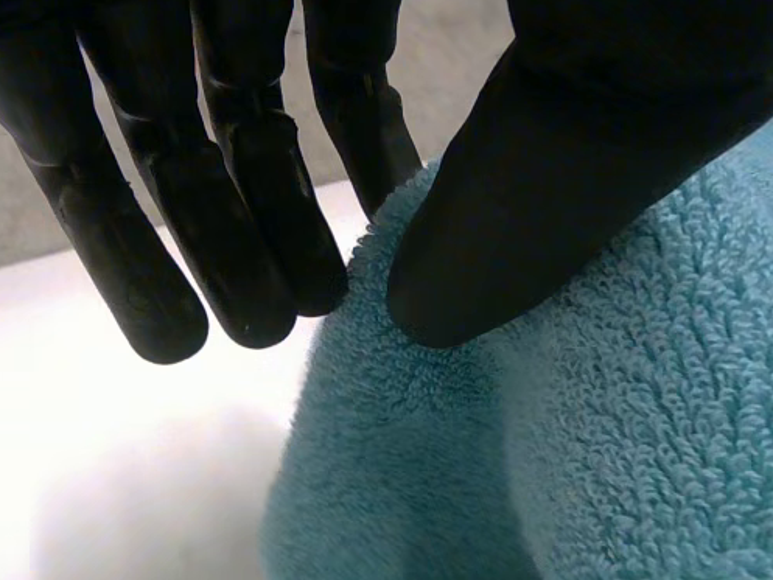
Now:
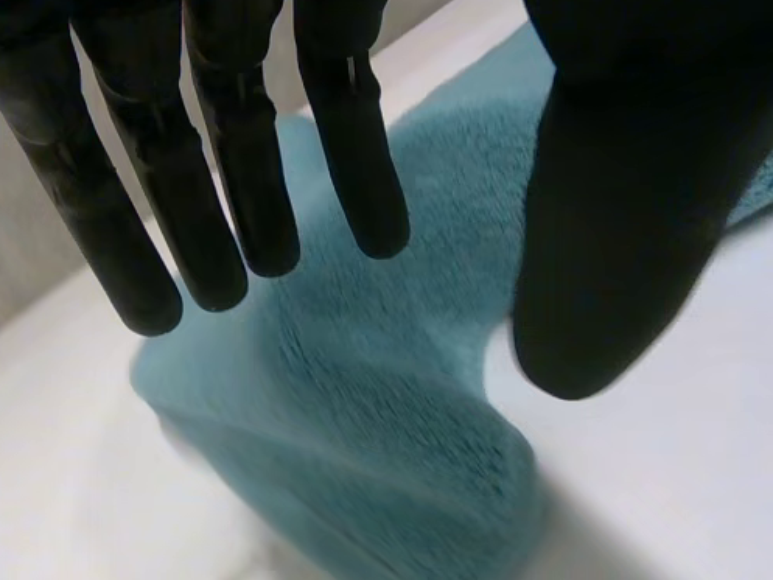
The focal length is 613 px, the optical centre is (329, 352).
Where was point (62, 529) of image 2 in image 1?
out of view
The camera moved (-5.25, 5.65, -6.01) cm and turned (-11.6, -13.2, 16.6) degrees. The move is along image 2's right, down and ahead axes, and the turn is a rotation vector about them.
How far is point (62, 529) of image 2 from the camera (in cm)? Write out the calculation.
In image 1: out of view, so can't triangulate
Depth: about 32.2 cm
